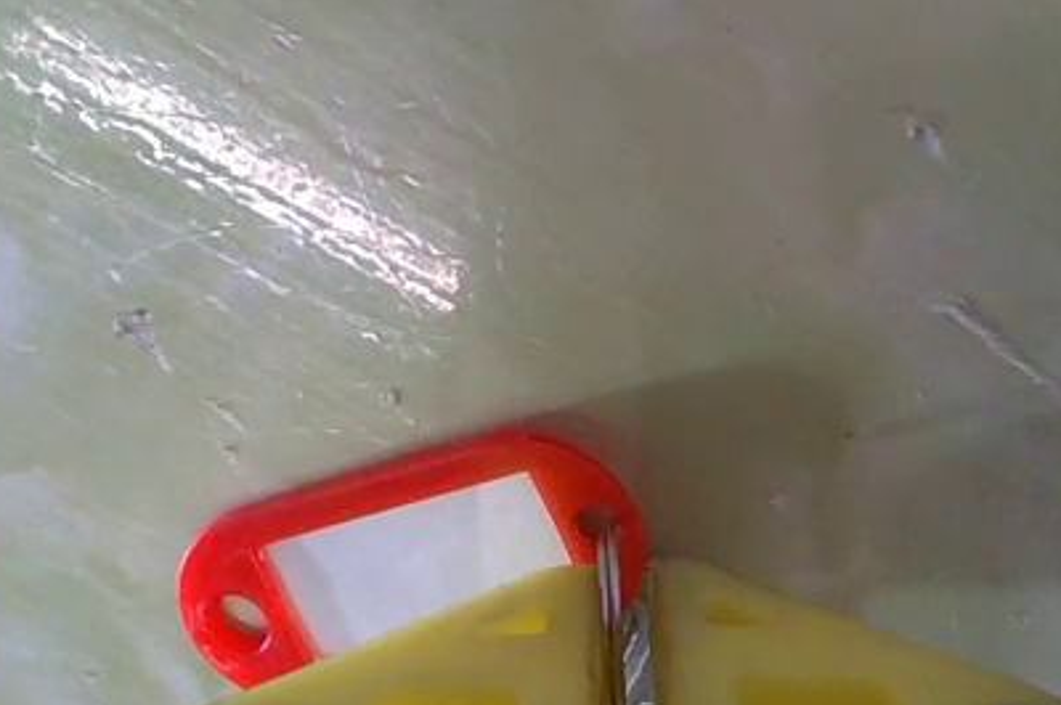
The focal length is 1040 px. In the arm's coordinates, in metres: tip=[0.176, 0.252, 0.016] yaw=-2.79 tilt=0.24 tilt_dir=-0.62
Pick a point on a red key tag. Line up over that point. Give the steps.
Red key tag: at (324, 565)
Spot straight below the gripper: (634, 573)
Offset right in the picture: about -0.031 m
Offset up in the picture: about 0.000 m
Picture right, in the arm's axes = (cos(yaw), sin(yaw)) = (cos(-2.79), sin(-2.79)) = (-0.939, -0.344)
Picture up, in the arm's axes = (-sin(yaw), cos(yaw)) = (0.344, -0.939)
Move = offset right * picture right + offset up * picture up = -0.031 * (-0.939, -0.344) + 0.000 * (0.344, -0.939) = (0.029, 0.011) m
New position = tip + move = (0.176, 0.252) + (0.029, 0.011) = (0.205, 0.263) m
Distance to move = sqrt(0.029^2 + 0.011^2) = 0.031 m
Lined up to begin with (within 0.02 m)? 0.031 >= 0.02, so no
